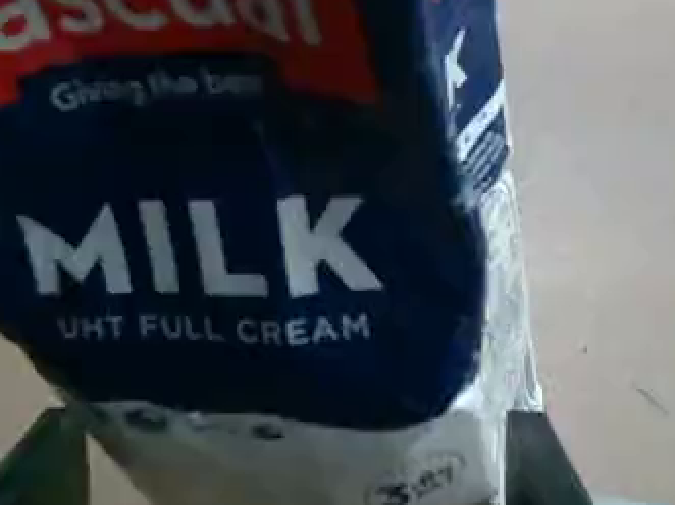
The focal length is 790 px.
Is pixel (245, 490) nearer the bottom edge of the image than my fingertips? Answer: Yes.
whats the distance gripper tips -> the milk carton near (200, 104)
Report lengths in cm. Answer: 9.6cm.
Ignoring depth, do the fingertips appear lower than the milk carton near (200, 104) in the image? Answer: Yes.
